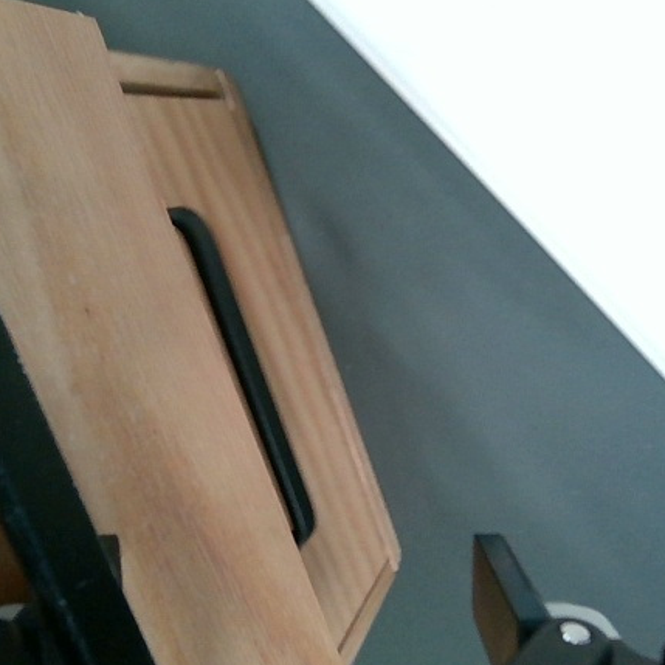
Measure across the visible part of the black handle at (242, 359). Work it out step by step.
Actual size ≈ 15.7 cm
Endpoints: (184, 208), (310, 533)
Size in pixels = sqrt((310 - 184)^2 + (533 - 208)^2) = 349 px
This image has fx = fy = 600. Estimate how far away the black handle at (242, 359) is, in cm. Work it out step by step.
Depth = focal length * actual size / size in pixels = 600 * 15.7 / 349 = 27.0 cm
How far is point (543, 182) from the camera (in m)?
0.31
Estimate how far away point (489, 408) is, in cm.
36.1
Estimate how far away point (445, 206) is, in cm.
33.4
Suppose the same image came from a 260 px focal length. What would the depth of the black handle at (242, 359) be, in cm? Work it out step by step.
Depth = focal length * actual size / size in pixels = 260 * 15.7 / 349 = 11.7 cm
